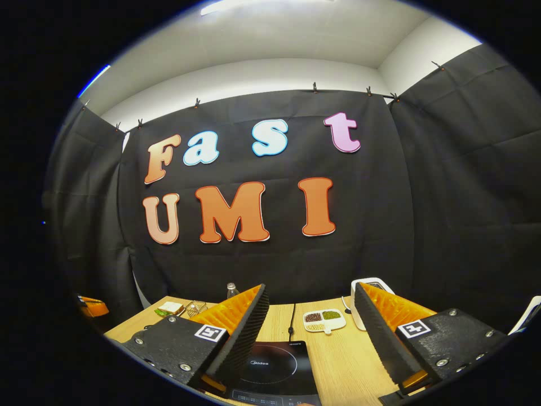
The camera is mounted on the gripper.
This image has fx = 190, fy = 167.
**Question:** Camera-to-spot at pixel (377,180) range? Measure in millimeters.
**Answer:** ~807 millimeters

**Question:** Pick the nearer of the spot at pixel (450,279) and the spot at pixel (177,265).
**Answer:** the spot at pixel (450,279)

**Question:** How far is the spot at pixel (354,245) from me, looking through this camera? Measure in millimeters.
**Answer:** ~805 millimeters

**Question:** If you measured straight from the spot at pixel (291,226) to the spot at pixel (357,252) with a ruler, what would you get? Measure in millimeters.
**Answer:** ~368 millimeters

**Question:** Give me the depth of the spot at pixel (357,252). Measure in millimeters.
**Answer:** ~800 millimeters

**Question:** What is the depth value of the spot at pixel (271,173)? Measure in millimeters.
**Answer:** ~887 millimeters

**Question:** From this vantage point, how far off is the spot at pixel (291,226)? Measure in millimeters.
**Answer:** ~850 millimeters

